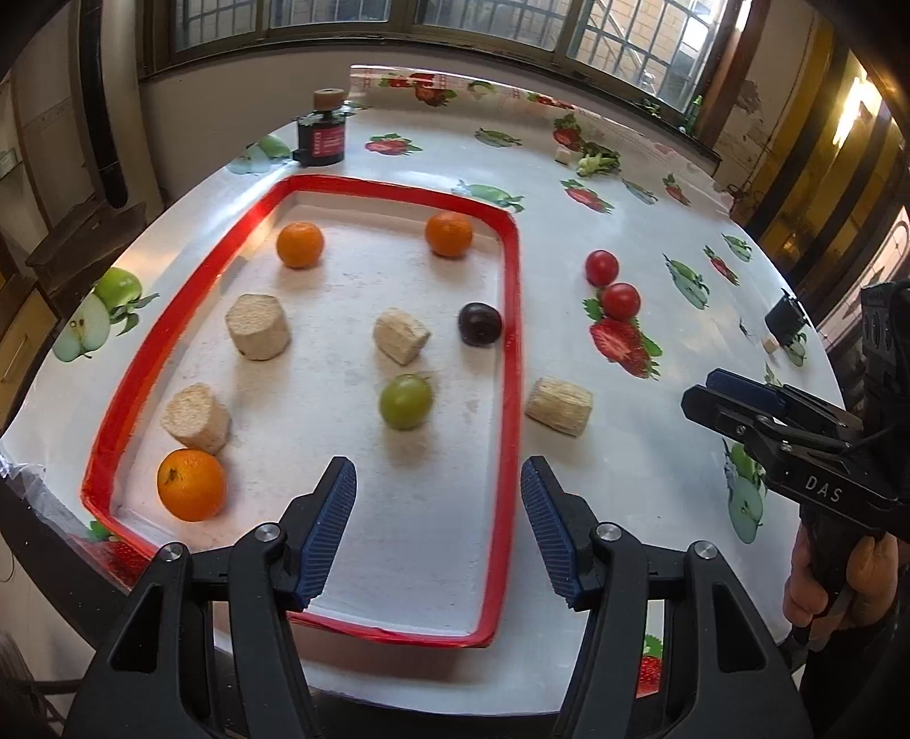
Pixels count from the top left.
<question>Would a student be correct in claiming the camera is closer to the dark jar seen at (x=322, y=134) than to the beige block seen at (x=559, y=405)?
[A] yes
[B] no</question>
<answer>[B]</answer>
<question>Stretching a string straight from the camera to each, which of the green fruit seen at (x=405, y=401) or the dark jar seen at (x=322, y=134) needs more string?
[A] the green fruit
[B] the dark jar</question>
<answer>[B]</answer>
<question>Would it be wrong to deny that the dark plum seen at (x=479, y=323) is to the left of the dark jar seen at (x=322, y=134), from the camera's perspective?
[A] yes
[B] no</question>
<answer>[B]</answer>
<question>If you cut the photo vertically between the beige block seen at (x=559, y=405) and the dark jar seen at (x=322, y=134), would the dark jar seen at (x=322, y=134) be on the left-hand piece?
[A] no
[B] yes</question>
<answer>[B]</answer>
